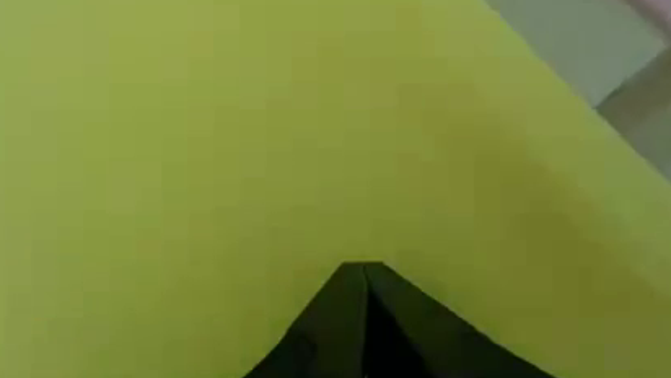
What's the range from the camera to the spot at pixel (23, 23), in inches? Number only.
Answer:
5.1
Quick one: depth of the spot at pixel (292, 0), in inches? Number only.
Answer:
4.9
Say the depth of the spot at pixel (54, 341). Use inches. Number only.
Answer:
4.6
How far from the spot at pixel (657, 184) is the spot at pixel (508, 268), in inches? Number only.
Answer:
1.3
Give the depth of the spot at pixel (508, 268) relative to the camera. Use inches. Number only.
Answer:
4.2
So how far away from us is the spot at pixel (657, 184) in this picture, in inches? Number only.
Answer:
4.2
